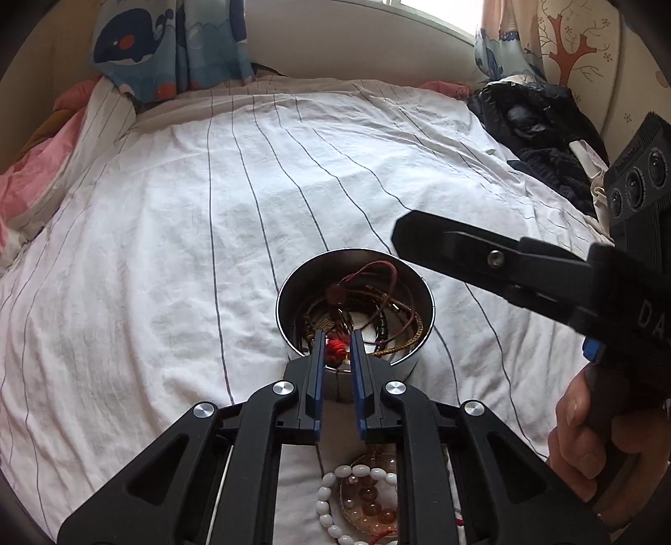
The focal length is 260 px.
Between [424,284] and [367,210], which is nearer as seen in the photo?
[424,284]

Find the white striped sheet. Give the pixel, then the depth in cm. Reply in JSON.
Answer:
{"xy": [210, 210], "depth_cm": 25.9}

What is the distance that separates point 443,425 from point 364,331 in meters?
0.121

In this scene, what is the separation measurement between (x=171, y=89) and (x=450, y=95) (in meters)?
1.044

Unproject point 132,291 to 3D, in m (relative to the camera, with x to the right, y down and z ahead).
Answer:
(-0.161, 0.015, 0.162)

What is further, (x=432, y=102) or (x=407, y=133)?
(x=432, y=102)

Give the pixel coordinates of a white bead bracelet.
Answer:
(331,503)

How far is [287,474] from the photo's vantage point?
0.116m

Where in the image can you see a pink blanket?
(21,185)

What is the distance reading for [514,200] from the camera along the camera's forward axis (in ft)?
1.248

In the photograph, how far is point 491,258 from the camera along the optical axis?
6.5cm

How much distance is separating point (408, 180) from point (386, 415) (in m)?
0.351

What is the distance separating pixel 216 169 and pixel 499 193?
1.615 feet

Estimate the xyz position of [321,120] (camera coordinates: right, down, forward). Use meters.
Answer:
(-0.029, -0.363, 0.536)

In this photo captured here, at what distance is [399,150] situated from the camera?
18.27 inches

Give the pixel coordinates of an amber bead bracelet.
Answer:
[373, 507]

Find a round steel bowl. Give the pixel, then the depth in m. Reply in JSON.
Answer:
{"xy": [294, 289], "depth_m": 0.172}

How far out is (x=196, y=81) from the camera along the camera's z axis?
54.6 centimetres

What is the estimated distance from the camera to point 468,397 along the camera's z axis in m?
0.158

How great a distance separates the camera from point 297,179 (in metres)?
0.328

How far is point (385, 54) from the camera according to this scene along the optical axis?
75.7 cm

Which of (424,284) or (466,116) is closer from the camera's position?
(424,284)
